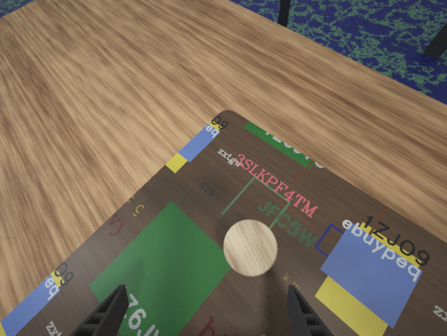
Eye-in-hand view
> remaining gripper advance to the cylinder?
0.4 inches
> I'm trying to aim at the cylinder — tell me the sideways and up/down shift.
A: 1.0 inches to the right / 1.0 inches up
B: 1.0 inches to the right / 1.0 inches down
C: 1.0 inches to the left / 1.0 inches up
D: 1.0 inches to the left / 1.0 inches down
A
